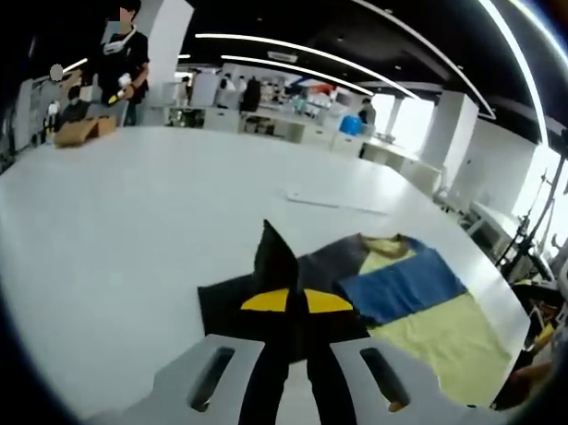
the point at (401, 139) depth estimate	4664 mm
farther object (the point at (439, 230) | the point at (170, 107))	the point at (170, 107)
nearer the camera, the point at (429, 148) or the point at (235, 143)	the point at (235, 143)
